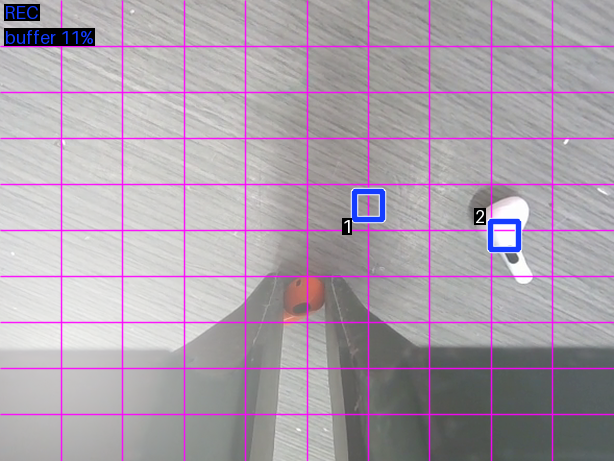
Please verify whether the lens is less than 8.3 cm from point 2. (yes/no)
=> No.
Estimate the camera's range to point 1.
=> Roughly 13.7 cm.
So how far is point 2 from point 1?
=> Roughly 4.3 cm.
